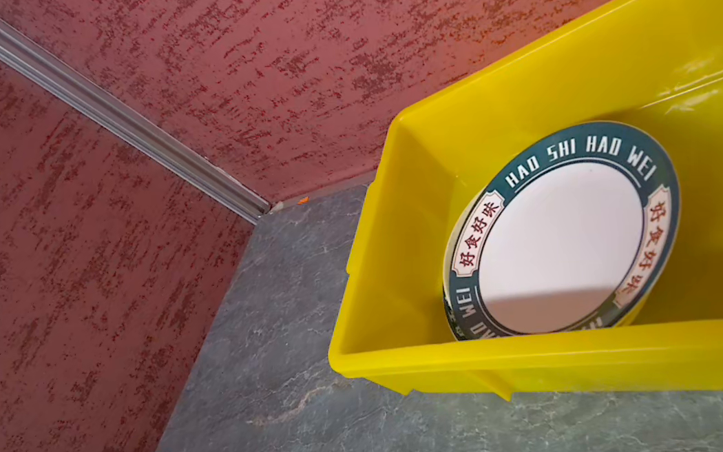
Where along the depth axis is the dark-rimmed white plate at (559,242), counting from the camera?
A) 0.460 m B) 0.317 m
B)
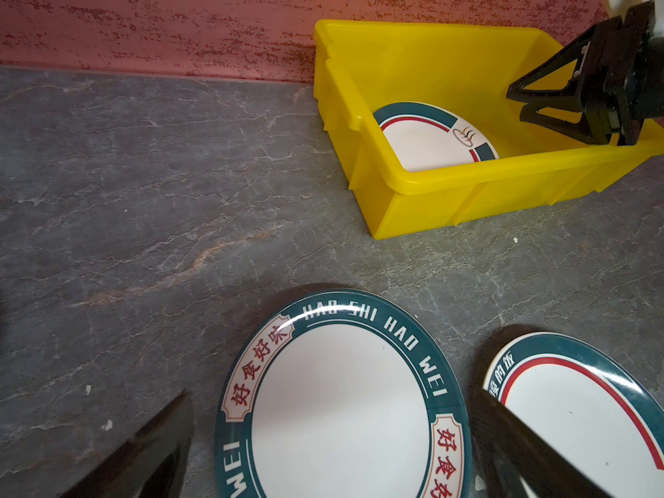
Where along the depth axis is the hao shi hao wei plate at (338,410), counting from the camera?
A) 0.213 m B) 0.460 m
A)
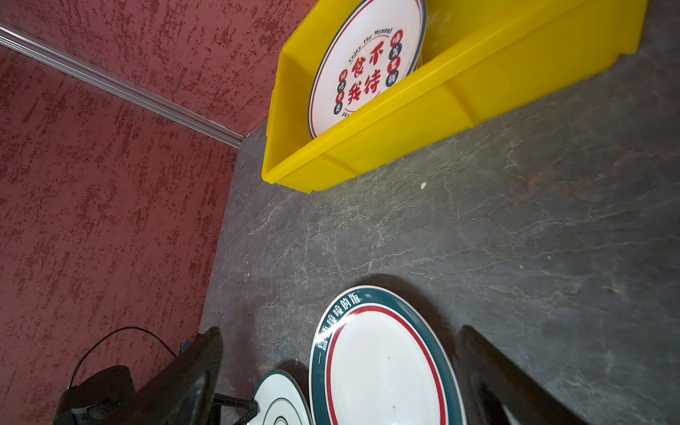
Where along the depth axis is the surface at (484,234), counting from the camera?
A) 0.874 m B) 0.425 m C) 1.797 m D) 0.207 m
D)
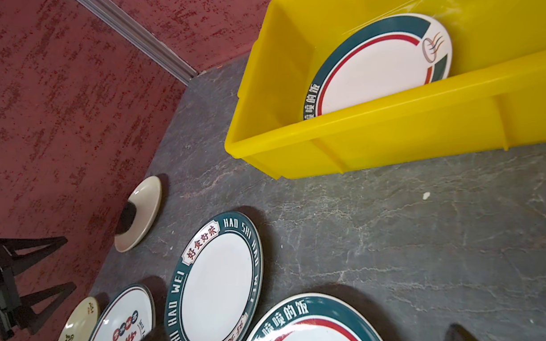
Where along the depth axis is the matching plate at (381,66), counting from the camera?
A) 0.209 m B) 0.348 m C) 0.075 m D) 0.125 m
B)
